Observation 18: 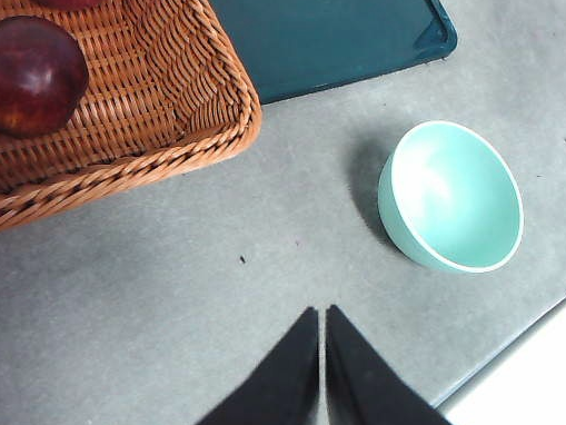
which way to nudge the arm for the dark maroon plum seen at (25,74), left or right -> left
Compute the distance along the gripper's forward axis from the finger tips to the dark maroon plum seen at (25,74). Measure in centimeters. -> 15.7
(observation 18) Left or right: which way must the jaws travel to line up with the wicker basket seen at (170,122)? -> left
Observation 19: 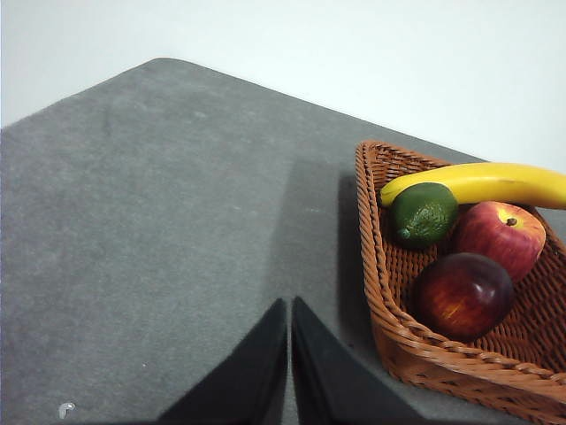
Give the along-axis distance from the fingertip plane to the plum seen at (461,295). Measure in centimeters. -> 12.3
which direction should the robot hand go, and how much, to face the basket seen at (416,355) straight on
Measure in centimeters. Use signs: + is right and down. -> (6.6, 7.4)
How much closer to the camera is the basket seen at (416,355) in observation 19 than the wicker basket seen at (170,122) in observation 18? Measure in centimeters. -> 13.4
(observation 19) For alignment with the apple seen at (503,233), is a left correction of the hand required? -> No.
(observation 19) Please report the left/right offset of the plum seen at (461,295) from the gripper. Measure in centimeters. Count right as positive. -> 11.1
